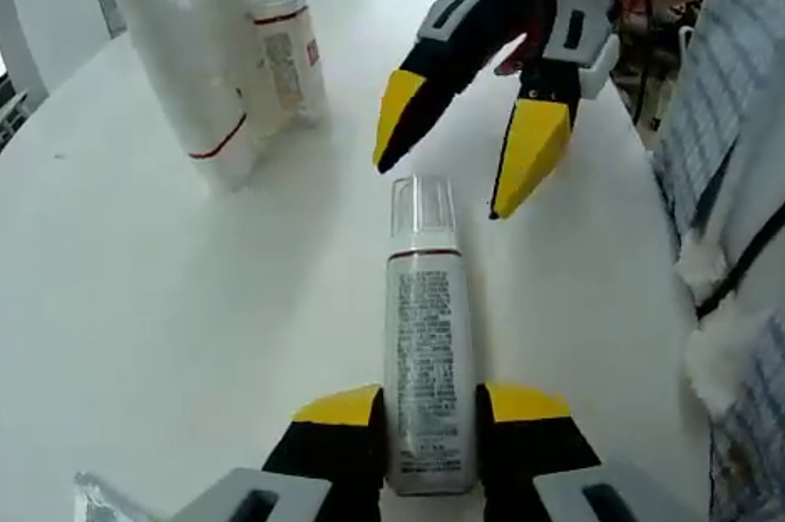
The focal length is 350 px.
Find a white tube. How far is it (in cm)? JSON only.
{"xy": [429, 387], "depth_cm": 9.2}
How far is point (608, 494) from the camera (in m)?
0.048
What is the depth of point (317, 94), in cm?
20.7
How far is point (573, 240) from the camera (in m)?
0.160
